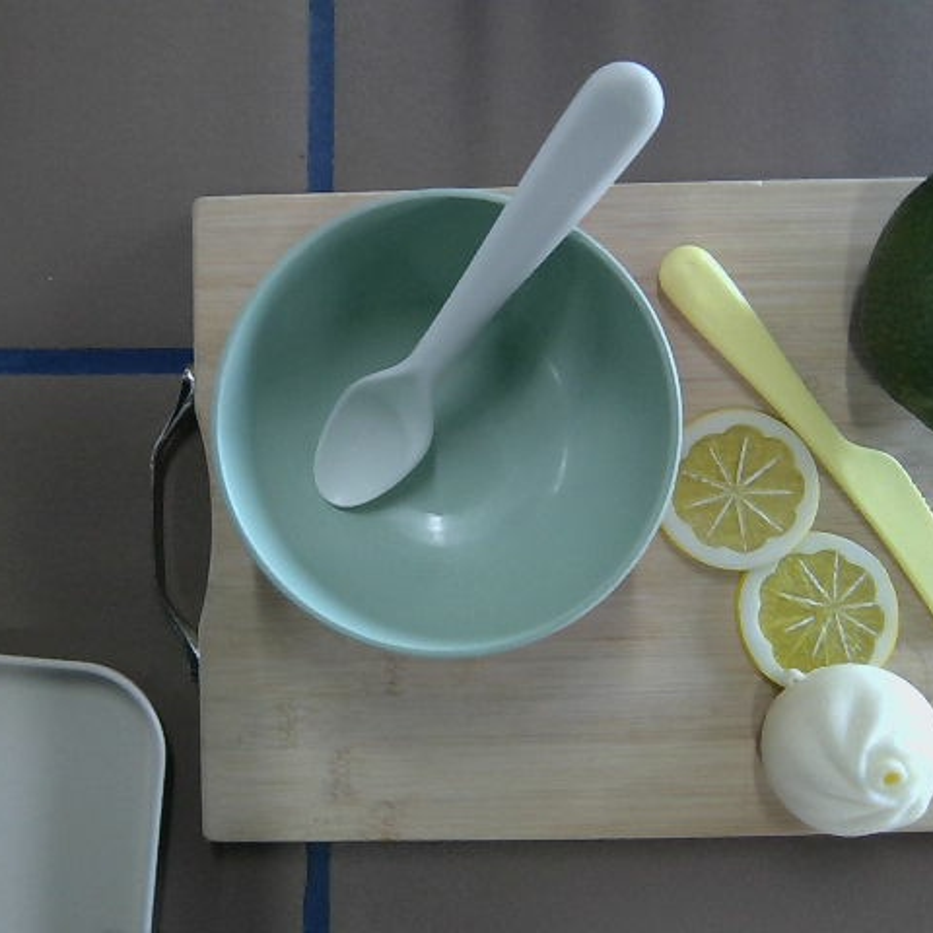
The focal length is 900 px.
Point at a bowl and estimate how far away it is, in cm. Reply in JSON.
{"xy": [537, 527], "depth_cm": 29.2}
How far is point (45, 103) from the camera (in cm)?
35.3
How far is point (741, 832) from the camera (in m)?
0.33
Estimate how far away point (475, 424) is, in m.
0.31
